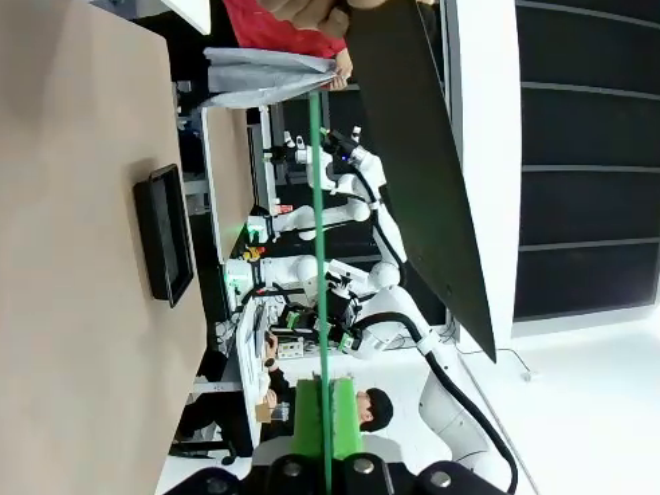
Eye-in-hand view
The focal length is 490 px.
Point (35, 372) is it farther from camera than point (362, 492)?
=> yes
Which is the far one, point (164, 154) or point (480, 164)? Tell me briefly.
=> Between point (480, 164) and point (164, 154), the one that lies farther from the camera is point (480, 164).
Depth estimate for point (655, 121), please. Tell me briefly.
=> The distance from the camera to point (655, 121) is 453 cm.
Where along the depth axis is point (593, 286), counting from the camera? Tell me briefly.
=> The estimated depth of point (593, 286) from the camera is 513 cm.
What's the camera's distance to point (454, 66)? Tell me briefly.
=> Point (454, 66) is at a depth of 421 cm.
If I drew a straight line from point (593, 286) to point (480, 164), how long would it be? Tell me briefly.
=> A string stretched from point (593, 286) to point (480, 164) would measure 217 cm.
